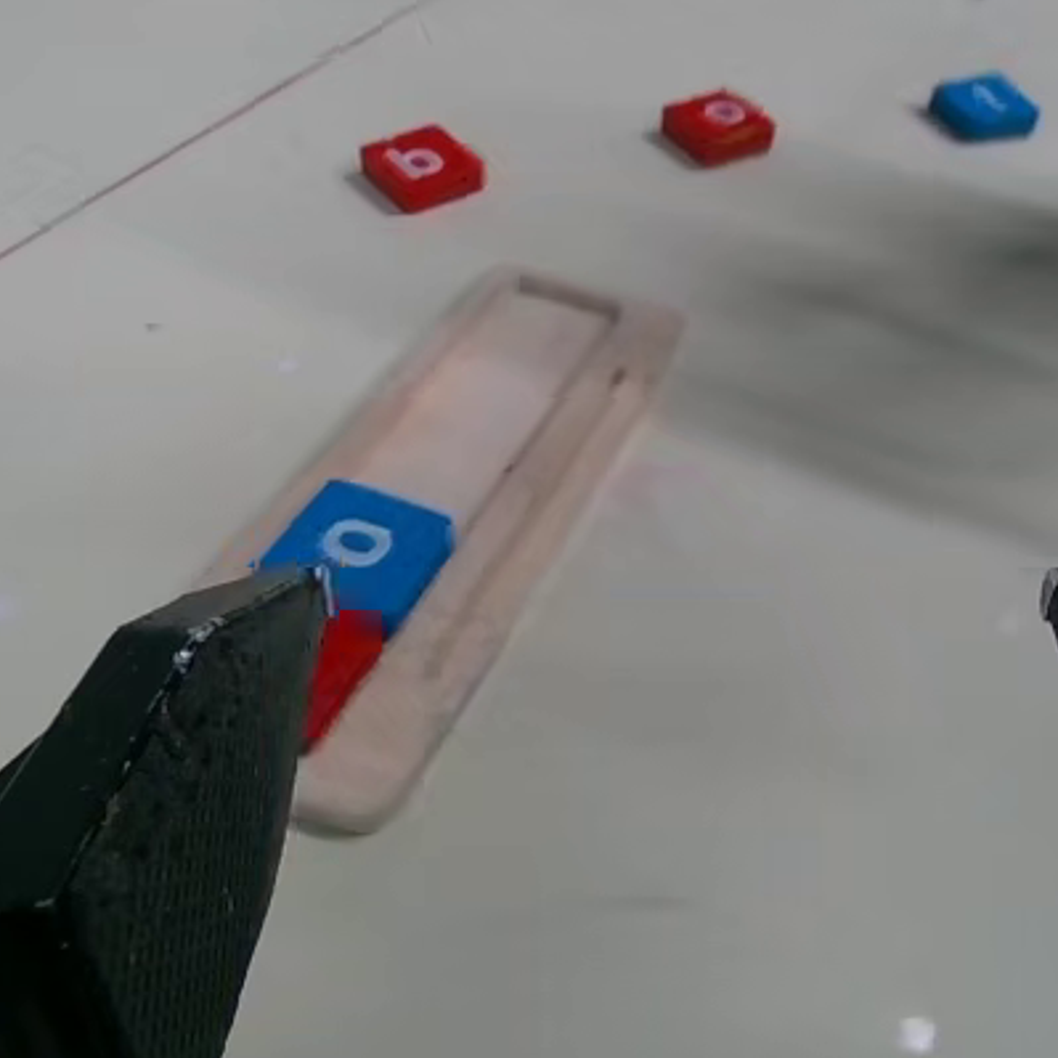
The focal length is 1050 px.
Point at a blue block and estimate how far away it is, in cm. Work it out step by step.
Position in the image: (985, 104)
Edge pixels: (924, 107), (1038, 107)
Apparent span = 1038 - 924 = 114 px
Actual span ≈ 4.4 cm
Depth = focal length · actual span / apparent span = 1050 · 4.4 / 114 = 40.5 cm
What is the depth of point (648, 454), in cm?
26.6
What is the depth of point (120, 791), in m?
0.062
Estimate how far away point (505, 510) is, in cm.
24.8
